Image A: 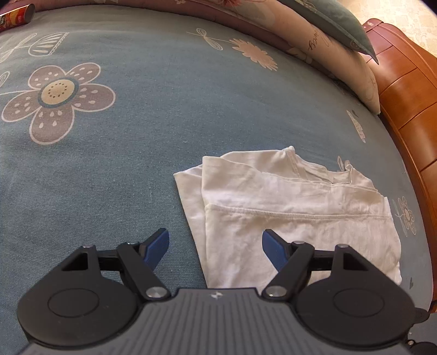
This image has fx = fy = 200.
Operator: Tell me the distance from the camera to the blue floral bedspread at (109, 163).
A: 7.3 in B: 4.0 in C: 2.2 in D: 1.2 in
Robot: A
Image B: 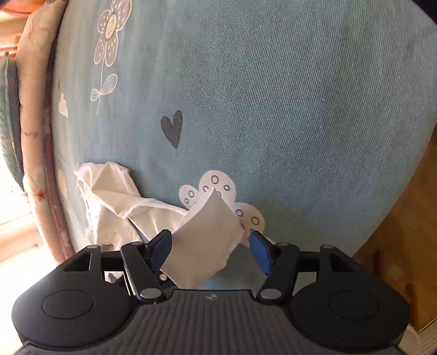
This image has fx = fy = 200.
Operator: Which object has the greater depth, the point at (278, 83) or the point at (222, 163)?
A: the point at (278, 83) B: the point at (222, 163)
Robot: B
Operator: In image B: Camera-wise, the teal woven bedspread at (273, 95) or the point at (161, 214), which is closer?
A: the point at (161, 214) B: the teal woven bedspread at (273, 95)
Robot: B
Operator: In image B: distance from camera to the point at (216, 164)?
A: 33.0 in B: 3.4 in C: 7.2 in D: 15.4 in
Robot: C
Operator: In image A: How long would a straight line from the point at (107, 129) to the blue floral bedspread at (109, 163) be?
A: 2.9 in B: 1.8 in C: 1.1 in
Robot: B
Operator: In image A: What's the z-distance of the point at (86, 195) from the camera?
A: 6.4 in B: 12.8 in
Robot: A
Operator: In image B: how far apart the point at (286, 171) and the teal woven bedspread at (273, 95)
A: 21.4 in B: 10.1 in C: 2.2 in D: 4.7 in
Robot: C
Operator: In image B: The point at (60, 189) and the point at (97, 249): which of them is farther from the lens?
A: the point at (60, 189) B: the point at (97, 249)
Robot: A
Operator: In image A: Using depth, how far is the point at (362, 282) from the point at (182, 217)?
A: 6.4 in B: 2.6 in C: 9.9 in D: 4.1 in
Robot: A
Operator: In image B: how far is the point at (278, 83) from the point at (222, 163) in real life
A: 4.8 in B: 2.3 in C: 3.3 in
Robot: C
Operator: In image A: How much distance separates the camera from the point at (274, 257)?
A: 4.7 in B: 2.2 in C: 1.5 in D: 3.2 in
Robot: A
